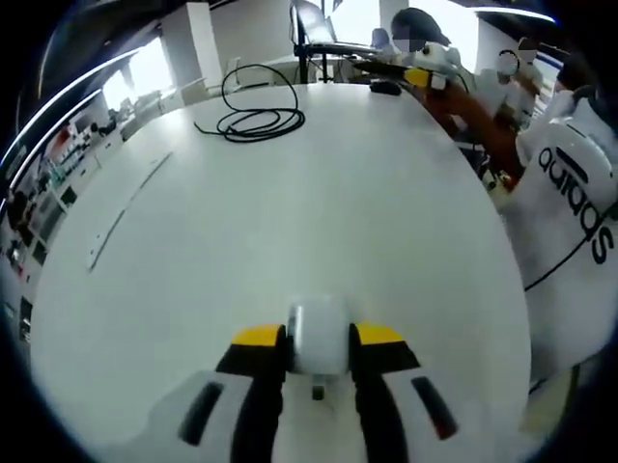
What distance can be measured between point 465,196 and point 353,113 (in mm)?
276

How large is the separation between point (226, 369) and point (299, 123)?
364 millimetres

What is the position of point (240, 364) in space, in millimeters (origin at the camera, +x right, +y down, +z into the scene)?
(-30, 55, 66)

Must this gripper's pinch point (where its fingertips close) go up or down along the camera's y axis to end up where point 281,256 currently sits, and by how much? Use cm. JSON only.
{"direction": "up", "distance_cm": 2.8}

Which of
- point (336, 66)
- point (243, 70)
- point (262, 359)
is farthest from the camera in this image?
point (243, 70)

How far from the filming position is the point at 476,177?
0.723 ft

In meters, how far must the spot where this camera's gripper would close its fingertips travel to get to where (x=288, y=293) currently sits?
0.033

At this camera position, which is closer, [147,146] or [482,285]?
[482,285]

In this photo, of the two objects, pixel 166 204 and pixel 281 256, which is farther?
pixel 166 204

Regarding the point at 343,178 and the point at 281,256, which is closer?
the point at 281,256

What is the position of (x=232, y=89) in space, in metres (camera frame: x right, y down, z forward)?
(-1.128, -1.974, 2.178)

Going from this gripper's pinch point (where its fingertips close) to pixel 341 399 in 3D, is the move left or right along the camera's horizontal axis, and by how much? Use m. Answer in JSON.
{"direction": "right", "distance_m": 0.022}

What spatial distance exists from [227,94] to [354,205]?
9.716 ft

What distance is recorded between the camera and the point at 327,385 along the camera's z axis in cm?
10.8

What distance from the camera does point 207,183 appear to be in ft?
0.819

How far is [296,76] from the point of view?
1.732m

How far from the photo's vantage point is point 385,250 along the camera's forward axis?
16.9cm

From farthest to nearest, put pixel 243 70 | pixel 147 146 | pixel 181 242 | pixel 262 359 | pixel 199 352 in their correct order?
pixel 243 70 > pixel 147 146 > pixel 181 242 > pixel 199 352 > pixel 262 359

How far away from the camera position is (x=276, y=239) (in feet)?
0.608

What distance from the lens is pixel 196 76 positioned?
101.17 inches

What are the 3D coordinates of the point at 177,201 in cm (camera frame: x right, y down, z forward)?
(-18.8, -4.0, 23.5)

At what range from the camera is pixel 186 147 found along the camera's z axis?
341 mm

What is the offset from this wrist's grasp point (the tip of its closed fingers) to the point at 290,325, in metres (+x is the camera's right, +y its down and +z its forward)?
(-0.010, 0.002, -0.021)

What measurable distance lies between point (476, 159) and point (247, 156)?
1.033 meters

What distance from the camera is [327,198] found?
0.700ft

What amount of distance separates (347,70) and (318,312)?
2.245m

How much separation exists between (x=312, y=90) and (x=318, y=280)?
1.883ft
